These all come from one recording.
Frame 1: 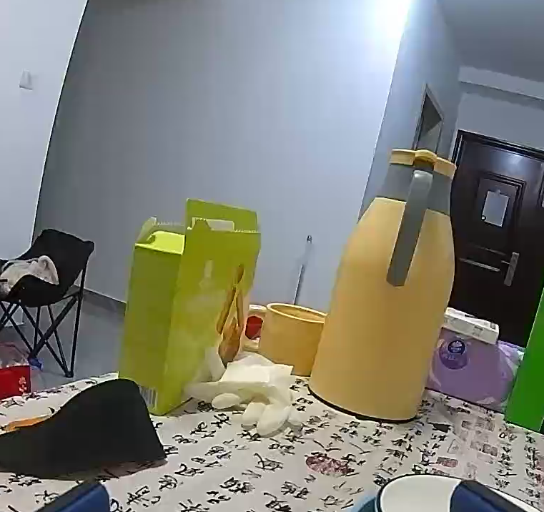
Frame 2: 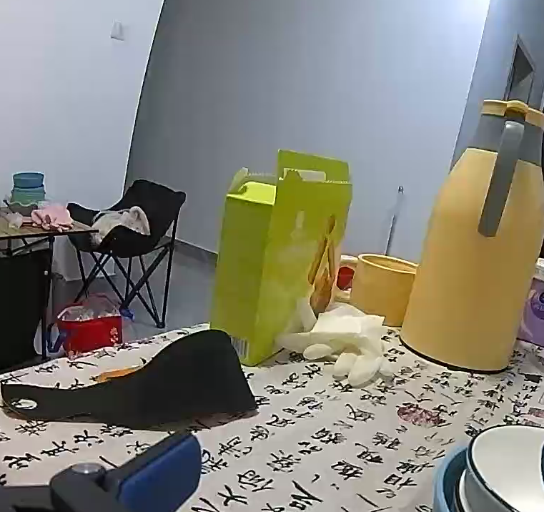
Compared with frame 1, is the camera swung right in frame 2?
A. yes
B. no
B. no
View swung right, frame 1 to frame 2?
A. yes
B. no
B. no
